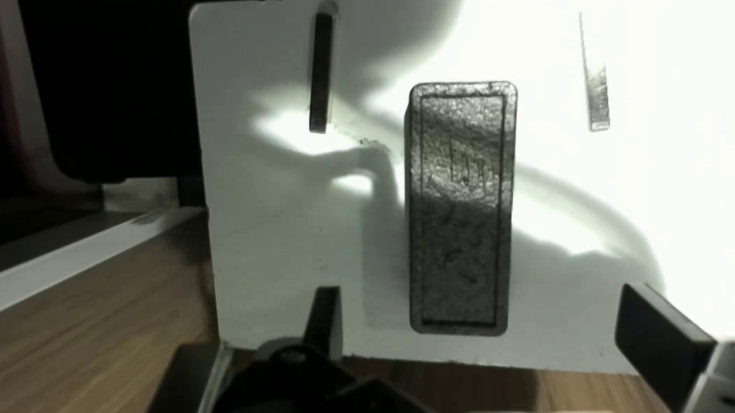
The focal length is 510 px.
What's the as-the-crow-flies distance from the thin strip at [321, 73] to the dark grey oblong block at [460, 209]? ~107 millimeters
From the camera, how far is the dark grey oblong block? ~264 millimeters
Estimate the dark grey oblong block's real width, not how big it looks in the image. ~54 millimeters
